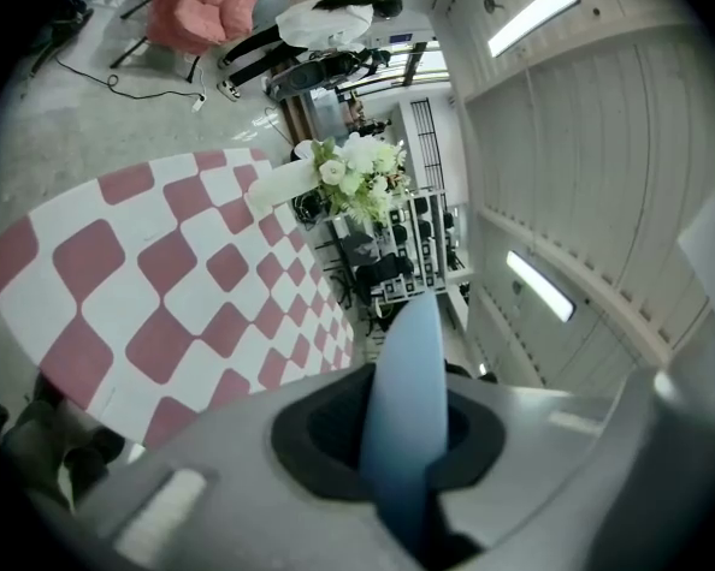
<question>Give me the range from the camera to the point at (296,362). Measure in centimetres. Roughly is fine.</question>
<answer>About 45 cm.</answer>
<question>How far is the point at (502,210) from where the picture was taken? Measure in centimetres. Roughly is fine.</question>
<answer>Somewhere near 237 cm.</answer>
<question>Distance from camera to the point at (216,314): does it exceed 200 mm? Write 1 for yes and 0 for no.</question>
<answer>1</answer>
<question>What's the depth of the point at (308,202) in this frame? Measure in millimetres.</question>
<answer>About 2179 mm.</answer>
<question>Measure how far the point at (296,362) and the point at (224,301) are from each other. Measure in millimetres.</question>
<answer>My estimate is 242 mm.</answer>
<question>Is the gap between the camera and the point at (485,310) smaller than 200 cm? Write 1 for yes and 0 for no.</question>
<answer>0</answer>
